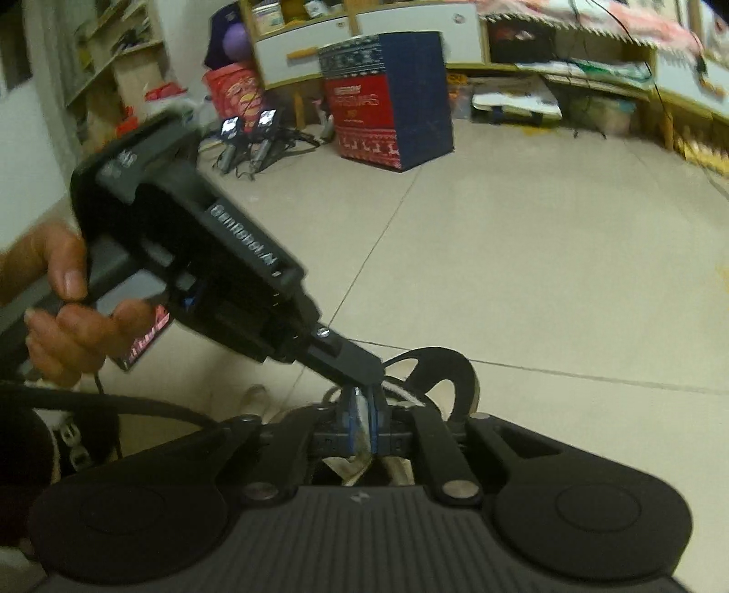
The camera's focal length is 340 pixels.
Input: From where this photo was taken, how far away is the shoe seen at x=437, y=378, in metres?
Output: 0.267 m
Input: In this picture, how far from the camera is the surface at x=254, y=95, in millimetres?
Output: 1118 mm
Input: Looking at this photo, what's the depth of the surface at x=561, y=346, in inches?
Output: 11.8 in
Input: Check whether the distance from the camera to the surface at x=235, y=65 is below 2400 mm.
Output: yes
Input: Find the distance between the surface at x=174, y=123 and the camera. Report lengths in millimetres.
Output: 151 mm
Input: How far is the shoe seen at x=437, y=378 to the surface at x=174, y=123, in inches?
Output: 10.3 in
